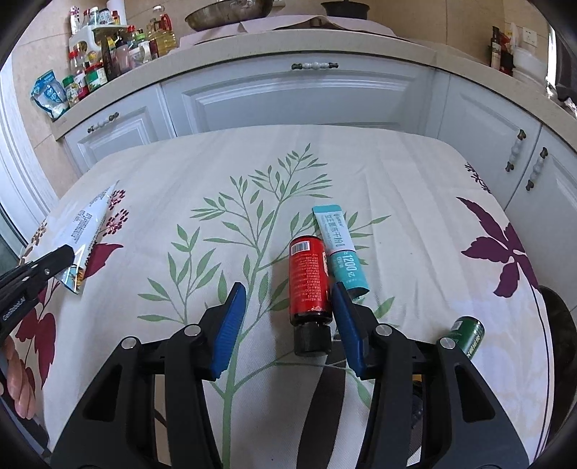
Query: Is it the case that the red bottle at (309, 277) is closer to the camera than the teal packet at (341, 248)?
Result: yep
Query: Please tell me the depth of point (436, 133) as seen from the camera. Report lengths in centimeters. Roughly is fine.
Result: 57 cm
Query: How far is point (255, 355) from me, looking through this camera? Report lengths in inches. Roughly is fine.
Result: 4 in
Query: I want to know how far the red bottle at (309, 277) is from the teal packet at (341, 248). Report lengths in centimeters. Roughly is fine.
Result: 4 cm
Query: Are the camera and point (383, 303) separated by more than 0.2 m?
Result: nope
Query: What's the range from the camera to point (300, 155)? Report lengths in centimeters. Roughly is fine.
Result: 25 cm
